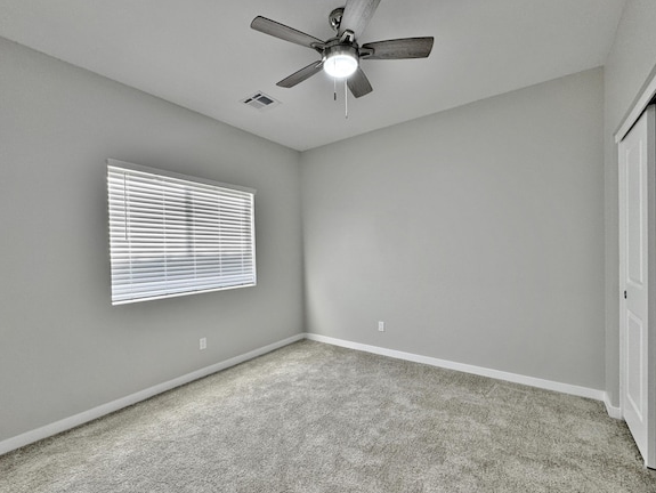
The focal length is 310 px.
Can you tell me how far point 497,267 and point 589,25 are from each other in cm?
190

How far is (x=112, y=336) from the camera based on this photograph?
2.56m

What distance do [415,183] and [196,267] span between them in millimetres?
2553

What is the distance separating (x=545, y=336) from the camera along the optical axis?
2.80m

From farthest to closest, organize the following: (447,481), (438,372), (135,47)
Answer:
(438,372) > (135,47) > (447,481)

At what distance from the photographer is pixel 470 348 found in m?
3.19

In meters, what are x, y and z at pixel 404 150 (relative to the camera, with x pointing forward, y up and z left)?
(3.60, 1.10, -0.87)

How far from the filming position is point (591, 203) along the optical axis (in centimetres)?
260

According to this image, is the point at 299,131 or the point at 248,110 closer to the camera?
the point at 248,110

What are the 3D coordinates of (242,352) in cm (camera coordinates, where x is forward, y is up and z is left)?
(362, -125, 101)

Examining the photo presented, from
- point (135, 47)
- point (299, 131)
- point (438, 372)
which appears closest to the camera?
point (135, 47)

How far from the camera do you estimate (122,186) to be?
105 inches

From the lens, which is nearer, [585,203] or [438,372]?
[585,203]

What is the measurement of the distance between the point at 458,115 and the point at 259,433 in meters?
3.40

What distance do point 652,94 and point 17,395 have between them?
4.17m

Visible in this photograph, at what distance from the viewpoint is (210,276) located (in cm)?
336

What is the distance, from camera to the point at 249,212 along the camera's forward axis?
3.82 metres

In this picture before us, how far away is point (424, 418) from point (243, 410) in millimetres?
1445

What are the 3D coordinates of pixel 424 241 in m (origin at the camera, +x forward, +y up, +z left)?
(3.46, 0.05, -1.07)

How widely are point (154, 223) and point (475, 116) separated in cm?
326

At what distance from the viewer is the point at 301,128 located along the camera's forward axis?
370cm

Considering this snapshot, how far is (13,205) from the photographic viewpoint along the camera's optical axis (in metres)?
2.09

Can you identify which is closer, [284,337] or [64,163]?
[64,163]
